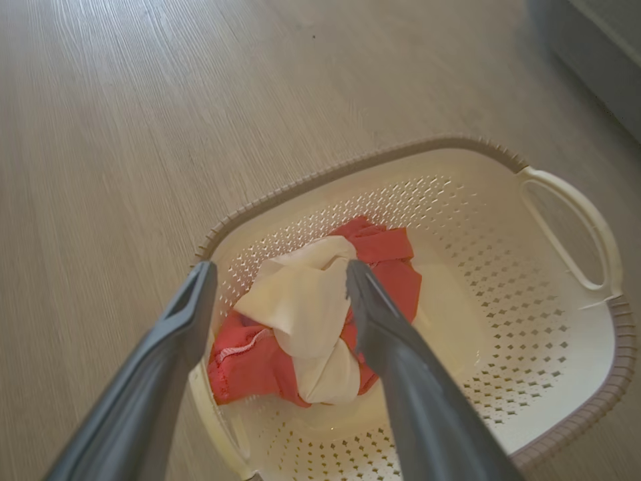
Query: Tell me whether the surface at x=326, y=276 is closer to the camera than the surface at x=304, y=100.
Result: Yes.
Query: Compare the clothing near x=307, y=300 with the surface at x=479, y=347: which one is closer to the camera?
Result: The clothing near x=307, y=300.
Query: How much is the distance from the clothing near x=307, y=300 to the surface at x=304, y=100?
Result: 33.5 cm.
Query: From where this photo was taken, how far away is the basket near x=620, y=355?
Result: 23.3 cm.
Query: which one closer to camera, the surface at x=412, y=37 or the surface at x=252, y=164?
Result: The surface at x=252, y=164.
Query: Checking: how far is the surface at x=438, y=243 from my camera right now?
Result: 39.5 cm.
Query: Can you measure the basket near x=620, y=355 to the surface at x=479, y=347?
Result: 14.2 cm.
